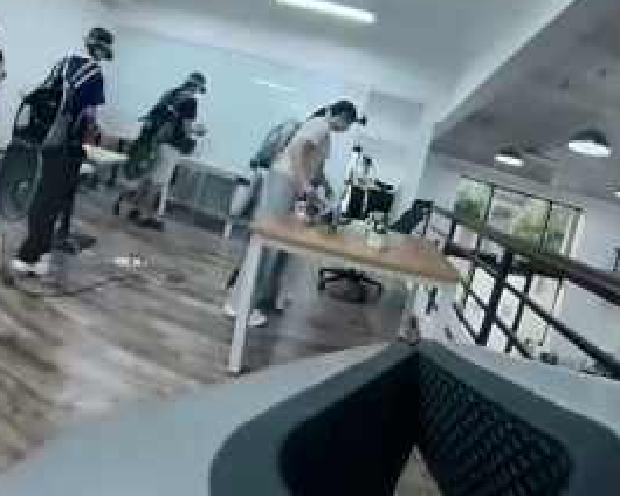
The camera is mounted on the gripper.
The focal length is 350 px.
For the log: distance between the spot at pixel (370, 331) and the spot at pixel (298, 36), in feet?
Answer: 14
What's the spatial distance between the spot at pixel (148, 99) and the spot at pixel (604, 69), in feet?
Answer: 22
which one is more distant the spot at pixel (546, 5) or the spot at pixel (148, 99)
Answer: spot at pixel (148, 99)
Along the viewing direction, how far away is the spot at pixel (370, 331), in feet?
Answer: 9
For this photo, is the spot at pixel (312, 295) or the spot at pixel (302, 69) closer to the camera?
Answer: spot at pixel (312, 295)
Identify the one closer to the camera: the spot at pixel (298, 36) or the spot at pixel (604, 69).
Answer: spot at pixel (604, 69)
